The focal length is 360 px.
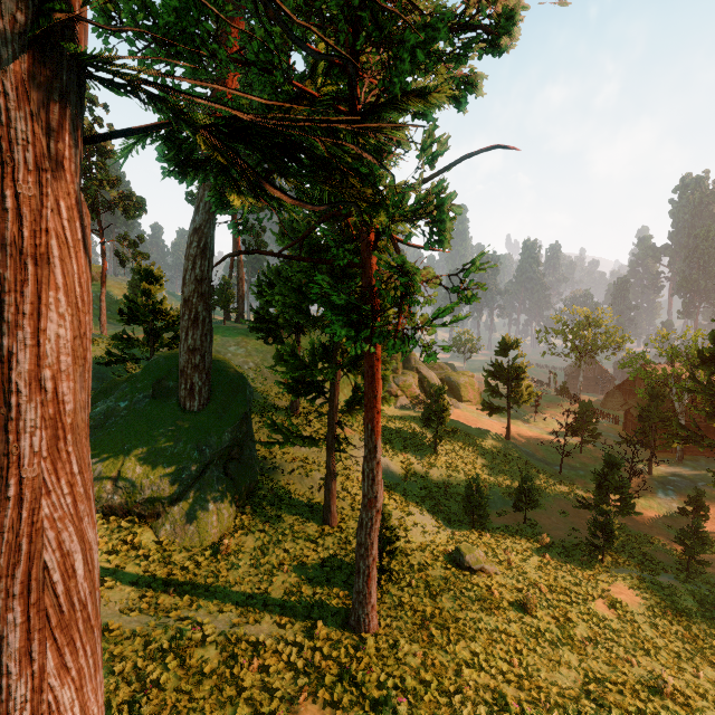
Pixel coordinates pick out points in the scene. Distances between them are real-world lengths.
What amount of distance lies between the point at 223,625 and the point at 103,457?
8.64m

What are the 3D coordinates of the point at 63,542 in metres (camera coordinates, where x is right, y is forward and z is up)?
(-3.85, 4.68, -2.42)

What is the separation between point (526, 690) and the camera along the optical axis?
11.4 m

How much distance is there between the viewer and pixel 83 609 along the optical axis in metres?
4.97

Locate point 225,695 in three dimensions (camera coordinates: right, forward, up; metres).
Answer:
(-3.34, 9.03, -8.54)

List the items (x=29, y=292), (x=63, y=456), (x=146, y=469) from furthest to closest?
(x=146, y=469) → (x=63, y=456) → (x=29, y=292)

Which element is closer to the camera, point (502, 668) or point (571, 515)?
point (502, 668)

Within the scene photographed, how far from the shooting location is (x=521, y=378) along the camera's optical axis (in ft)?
118

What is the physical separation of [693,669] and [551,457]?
25.4m

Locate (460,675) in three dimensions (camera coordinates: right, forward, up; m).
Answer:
(3.22, 11.14, -9.90)

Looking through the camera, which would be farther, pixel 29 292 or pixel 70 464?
pixel 70 464

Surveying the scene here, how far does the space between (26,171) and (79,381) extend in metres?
2.60

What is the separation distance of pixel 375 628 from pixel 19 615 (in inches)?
458

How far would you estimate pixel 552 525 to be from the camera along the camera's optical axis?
86.4 ft

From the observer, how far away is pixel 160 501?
15008 mm

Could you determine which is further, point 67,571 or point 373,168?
point 373,168

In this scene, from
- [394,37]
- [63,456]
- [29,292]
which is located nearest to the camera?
[29,292]

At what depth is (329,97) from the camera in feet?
33.1

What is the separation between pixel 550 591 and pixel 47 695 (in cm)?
2004

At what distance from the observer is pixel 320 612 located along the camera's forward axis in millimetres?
13312

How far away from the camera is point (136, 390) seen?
18.2 meters

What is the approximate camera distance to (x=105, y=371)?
23781mm

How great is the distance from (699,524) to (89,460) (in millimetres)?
32393
